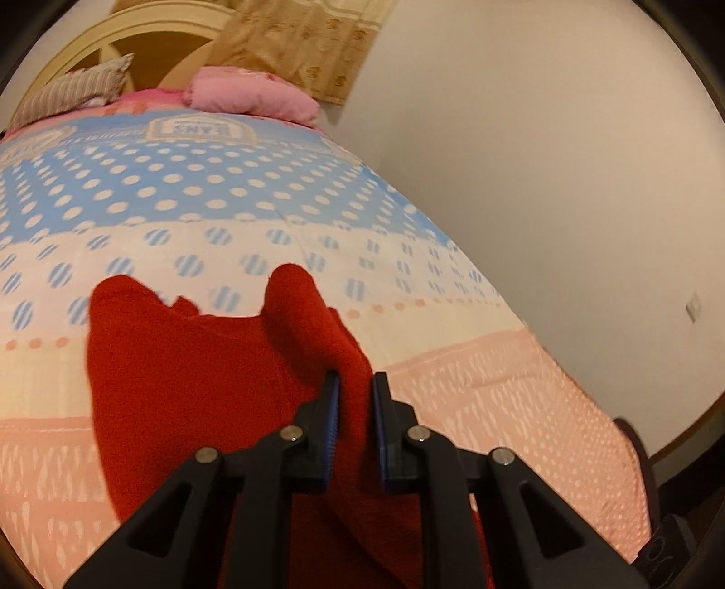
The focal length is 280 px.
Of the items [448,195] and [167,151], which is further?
[448,195]

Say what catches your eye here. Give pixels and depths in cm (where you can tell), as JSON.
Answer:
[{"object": "polka-dot quilt", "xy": [190, 199], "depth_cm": 32.1}, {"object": "small wall socket", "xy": [693, 310]}, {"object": "pink pillow", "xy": [253, 94], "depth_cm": 76.0}, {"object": "striped grey pillow", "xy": [68, 90]}, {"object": "plain white wall", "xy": [544, 158], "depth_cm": 84.8}]

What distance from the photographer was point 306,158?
620 mm

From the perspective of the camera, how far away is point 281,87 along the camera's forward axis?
0.842 meters

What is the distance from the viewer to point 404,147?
1.346 metres

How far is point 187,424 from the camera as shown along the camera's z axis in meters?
0.129

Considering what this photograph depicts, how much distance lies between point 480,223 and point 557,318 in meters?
0.579

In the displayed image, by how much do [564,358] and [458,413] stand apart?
117.7cm

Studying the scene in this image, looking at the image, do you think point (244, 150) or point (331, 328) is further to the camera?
point (244, 150)

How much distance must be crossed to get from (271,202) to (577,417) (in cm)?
64.1

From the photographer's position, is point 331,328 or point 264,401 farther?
point 264,401

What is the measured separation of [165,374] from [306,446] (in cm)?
12.3

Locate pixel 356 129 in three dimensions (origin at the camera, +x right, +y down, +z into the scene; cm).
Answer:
(1.6, -116.1, 151.5)

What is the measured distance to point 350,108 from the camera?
58.60 inches

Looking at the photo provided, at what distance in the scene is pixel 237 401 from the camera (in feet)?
0.505

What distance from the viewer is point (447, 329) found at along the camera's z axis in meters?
0.350

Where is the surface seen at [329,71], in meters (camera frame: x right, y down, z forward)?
(-0.137, -1.350, 1.138)

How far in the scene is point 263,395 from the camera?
163mm
